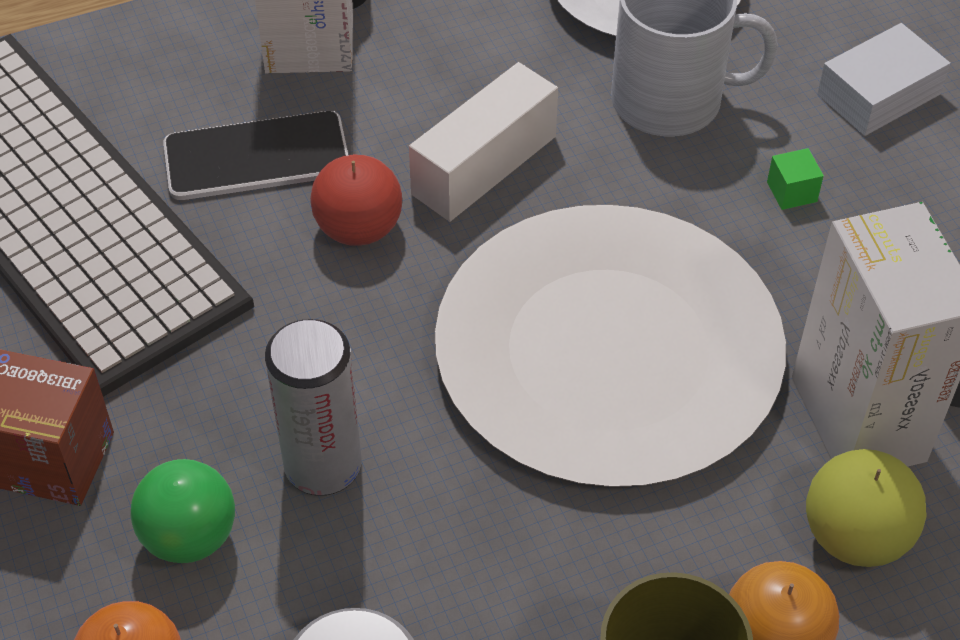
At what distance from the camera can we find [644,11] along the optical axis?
1325 mm

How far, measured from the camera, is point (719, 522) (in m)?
1.108

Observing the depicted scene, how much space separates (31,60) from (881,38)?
0.691 meters

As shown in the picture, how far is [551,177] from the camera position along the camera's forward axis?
1.296 meters

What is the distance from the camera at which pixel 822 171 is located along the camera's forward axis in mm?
1300

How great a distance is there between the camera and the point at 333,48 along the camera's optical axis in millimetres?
1345

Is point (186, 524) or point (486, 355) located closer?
point (186, 524)

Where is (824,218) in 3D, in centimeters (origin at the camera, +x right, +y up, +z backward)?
(26.4, 7.8, -127.0)

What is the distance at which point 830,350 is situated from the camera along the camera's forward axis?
1096 millimetres

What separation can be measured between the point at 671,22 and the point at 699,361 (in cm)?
31.3

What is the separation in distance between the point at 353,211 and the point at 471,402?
171mm

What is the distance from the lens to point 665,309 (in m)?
1.212

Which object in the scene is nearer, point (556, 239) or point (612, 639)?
point (612, 639)

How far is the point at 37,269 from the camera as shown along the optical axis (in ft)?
3.994

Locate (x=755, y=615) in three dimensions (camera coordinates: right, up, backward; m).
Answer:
(0.166, -0.178, -1.002)

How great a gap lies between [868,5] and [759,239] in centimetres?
28.7
